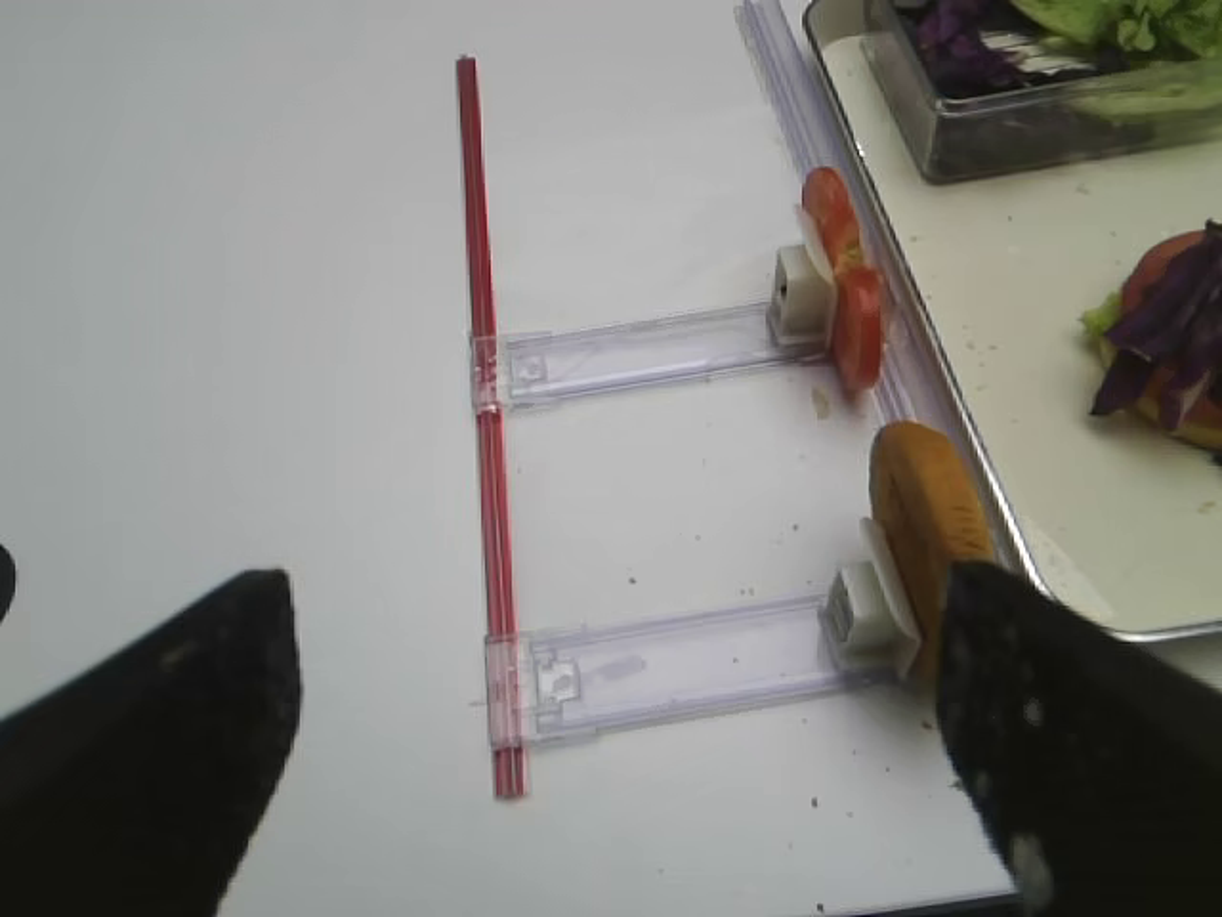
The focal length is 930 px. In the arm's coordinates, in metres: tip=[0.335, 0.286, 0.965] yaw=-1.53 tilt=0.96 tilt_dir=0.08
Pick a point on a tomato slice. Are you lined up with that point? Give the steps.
Tomato slice: pixel (860, 287)
Going straight down, the gripper lands at: (647, 869)
Error right in the image ≈ 0.085 m
Error up in the image ≈ 0.186 m
Image right, in the arm's axes = (cos(yaw), sin(yaw)) = (cos(-1.53), sin(-1.53)) = (0.041, -0.999)
Image up, in the arm's axes = (-sin(yaw), cos(yaw)) = (0.999, 0.041)
Move = error right × image right + error up × image up = 0.085 × (0.041, -0.999) + 0.186 × (0.999, 0.041) = (0.189, -0.077) m
Target = tip + move = (0.335, 0.286) + (0.189, -0.077) = (0.524, 0.209) m
Length of the move = √(0.189² + (-0.077)²) = 0.204 m
Lined up (within 0.02 m)? 0.204 ≥ 0.02, so no
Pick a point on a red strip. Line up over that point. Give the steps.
Red strip: pixel (489, 425)
Going straight down, the gripper lands at: (647, 869)
Error right in the image ≈ -0.062 m
Error up in the image ≈ 0.171 m
Image right, in the arm's axes = (cos(yaw), sin(yaw)) = (cos(-1.53), sin(-1.53)) = (0.041, -0.999)
Image up, in the arm's axes = (-sin(yaw), cos(yaw)) = (0.999, 0.041)
Move = error right × image right + error up × image up = -0.062 × (0.041, -0.999) + 0.171 × (0.999, 0.041) = (0.168, 0.069) m
Target = tip + move = (0.335, 0.286) + (0.168, 0.069) = (0.503, 0.355) m
Length of the move = √(0.168² + 0.069²) = 0.182 m
Lined up before the move (within 0.02 m)? 0.182 ≥ 0.02, so no
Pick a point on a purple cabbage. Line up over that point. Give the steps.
Purple cabbage: pixel (1173, 335)
Going straight down, the gripper lands at: (647, 869)
Error right in the image ≈ 0.195 m
Error up in the image ≈ 0.166 m
Image right, in the arm's axes = (cos(yaw), sin(yaw)) = (cos(-1.53), sin(-1.53)) = (0.041, -0.999)
Image up, in the arm's axes = (-sin(yaw), cos(yaw)) = (0.999, 0.041)
Move = error right × image right + error up × image up = 0.195 × (0.041, -0.999) + 0.166 × (0.999, 0.041) = (0.174, -0.188) m
Target = tip + move = (0.335, 0.286) + (0.174, -0.188) = (0.509, 0.098) m
Length of the move = √(0.174² + (-0.188)²) = 0.256 m
Lined up before the move (within 0.02 m)? 0.256 ≥ 0.02, so no
